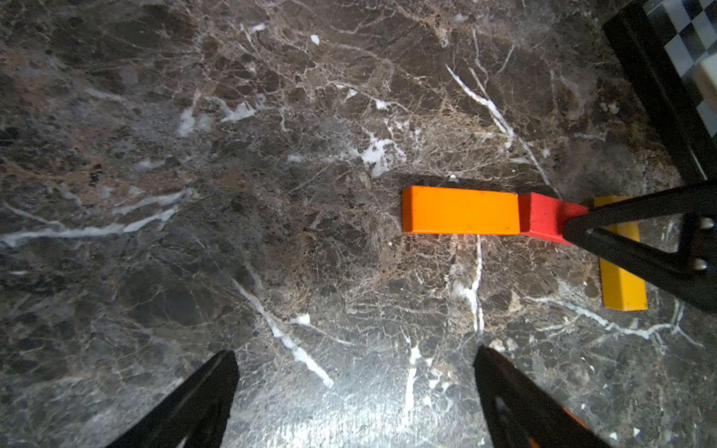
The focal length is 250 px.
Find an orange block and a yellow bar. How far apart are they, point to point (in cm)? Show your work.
Orange block: at (439, 210), depth ~ 16.9 cm
Yellow bar: at (623, 286), depth ~ 20.9 cm
Difference across the image ~ 17.8 cm
Depth difference = 20.9 - 16.9 = 4.0 cm
Distance = sqrt(difference across the image**2 + depth difference**2) = sqrt(17.8**2 + 4.0**2) = 18.2 cm
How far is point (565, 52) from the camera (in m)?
0.241
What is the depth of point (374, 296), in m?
0.165
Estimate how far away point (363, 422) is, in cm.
15.5
